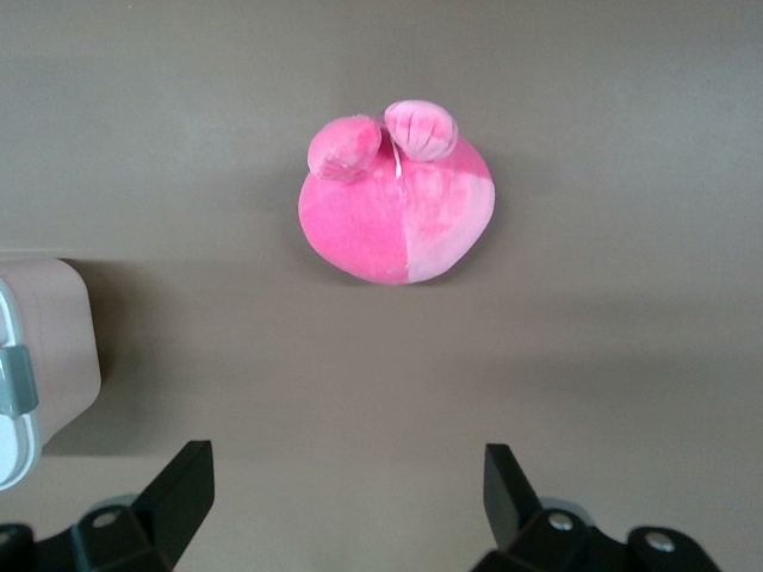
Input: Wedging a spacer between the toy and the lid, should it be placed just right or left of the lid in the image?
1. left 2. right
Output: 2. right
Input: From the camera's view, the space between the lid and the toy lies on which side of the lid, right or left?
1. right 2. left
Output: 1. right
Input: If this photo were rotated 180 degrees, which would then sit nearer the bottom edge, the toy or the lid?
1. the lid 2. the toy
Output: 2. the toy
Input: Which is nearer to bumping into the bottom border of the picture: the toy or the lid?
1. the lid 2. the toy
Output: 1. the lid
